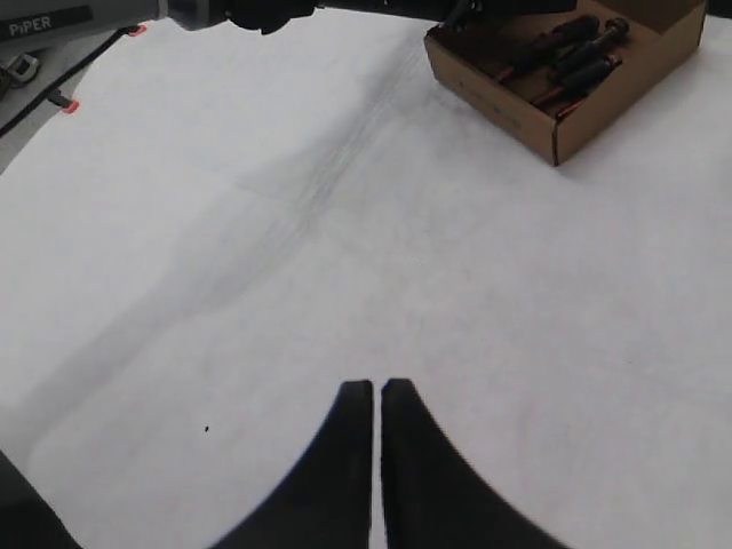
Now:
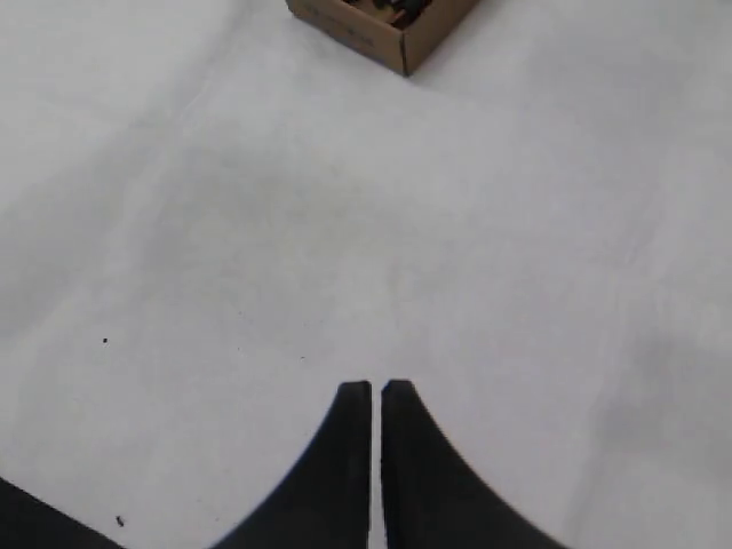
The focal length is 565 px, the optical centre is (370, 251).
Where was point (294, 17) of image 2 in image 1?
[439, 85]
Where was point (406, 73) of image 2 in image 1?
[556, 163]
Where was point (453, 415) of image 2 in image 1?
out of view
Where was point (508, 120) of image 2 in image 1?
[680, 233]
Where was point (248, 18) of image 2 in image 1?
[389, 83]
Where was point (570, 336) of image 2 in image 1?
out of view
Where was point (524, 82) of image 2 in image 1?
[706, 188]
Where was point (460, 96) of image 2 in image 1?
[620, 195]
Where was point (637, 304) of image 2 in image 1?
out of view
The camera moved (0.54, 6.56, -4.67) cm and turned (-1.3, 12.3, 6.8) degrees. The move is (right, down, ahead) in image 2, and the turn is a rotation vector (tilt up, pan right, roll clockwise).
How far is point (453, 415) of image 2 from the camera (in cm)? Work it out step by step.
In image 1: out of view, so can't triangulate
Depth by eye ≈ 38.5 cm
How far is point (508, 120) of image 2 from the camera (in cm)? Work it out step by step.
In image 1: (680, 233)
Lens distortion: small
Corrected for the turn = (680, 233) rotated by (1.3, -12.3, -6.8) degrees = (533, 196)
Parallax in y = 196 - 120 = 76 px
Pixels from centre = 196 - 251 = -55 px
Depth = (focal length * move down - pixels from centre * move ahead) / parallax = (565 * 6.56 - (-55) * (-4.67)) / 76 = (3706.4 - 256.85) / 76 = 3449.55 / 76 = 45.4 cm
